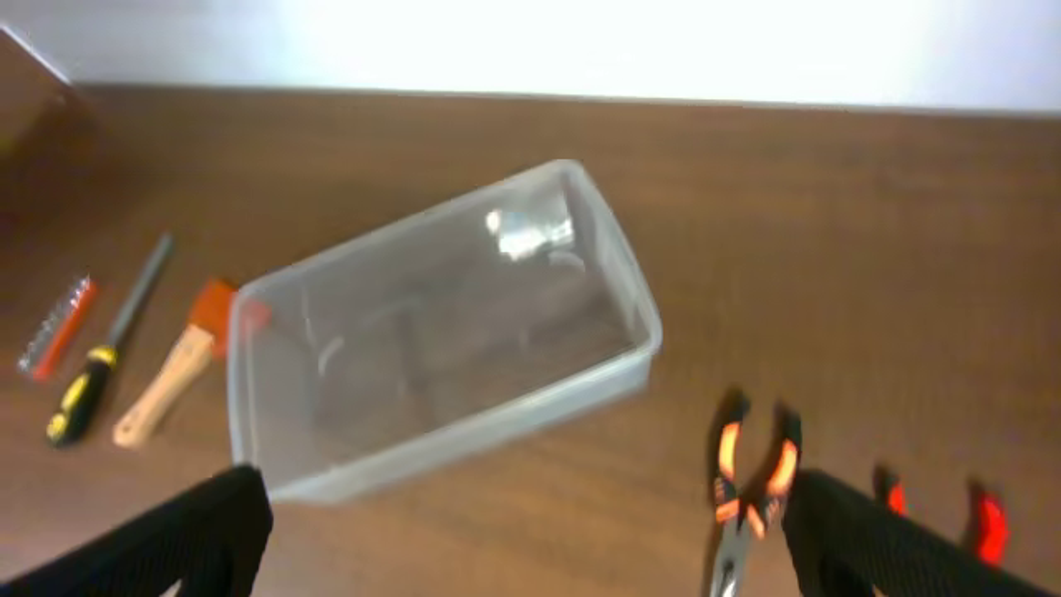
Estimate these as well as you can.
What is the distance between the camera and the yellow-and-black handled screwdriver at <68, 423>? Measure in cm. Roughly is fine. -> About 53 centimetres.
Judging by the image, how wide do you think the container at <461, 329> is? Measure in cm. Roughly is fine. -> About 20 centimetres.
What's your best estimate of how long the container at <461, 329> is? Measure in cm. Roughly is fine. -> About 32 centimetres.
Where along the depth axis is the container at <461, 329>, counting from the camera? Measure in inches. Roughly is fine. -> About 20 inches.
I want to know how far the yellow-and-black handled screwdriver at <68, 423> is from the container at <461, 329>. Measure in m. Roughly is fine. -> About 0.41 metres.
